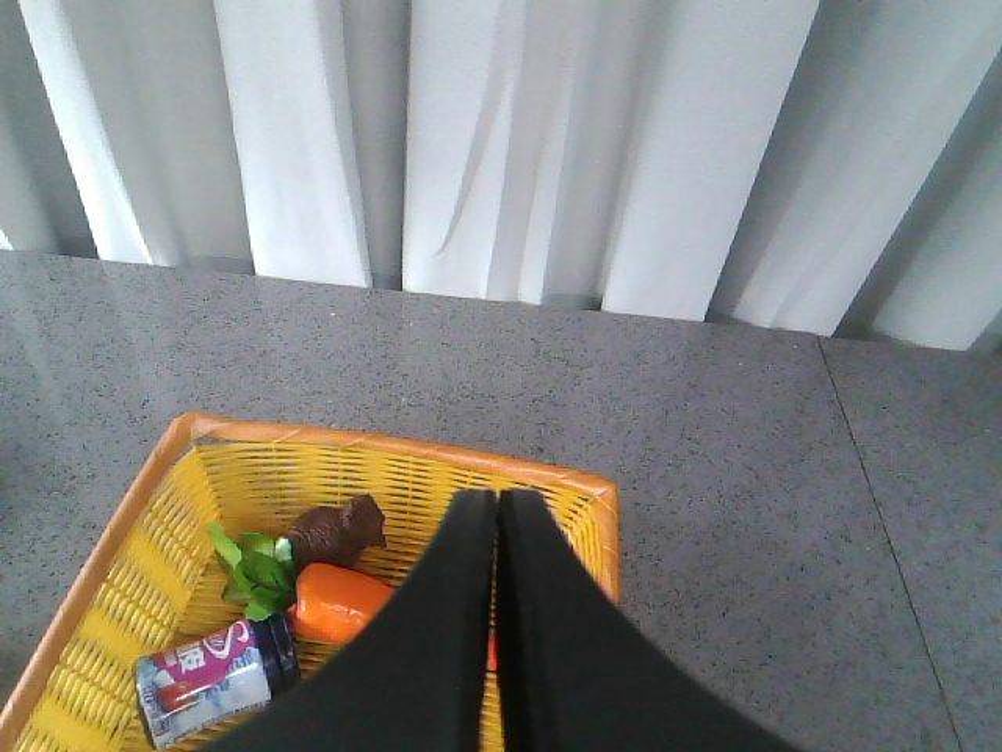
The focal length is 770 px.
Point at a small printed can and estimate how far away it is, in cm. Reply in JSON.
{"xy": [193, 685], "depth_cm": 40.1}
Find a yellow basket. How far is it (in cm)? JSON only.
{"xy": [144, 596], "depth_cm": 44.1}
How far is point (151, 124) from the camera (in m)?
0.599
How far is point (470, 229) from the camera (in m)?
0.642
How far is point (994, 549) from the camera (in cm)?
57.4
